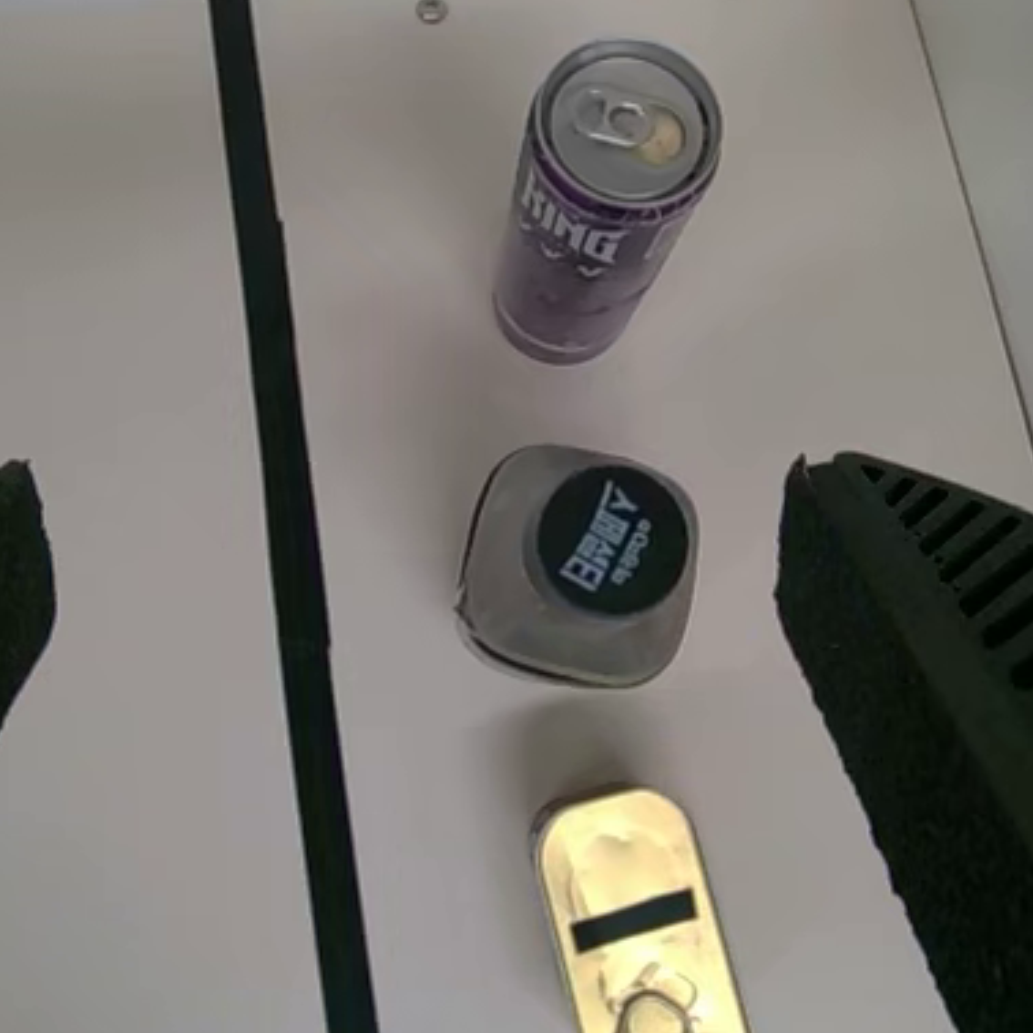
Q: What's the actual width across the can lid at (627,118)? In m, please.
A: About 0.047 m.
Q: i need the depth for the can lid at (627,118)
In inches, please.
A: About 12.1 in.
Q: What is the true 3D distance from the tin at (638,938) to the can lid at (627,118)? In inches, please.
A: About 10.3 in.
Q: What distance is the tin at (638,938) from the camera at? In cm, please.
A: About 35.3 cm.
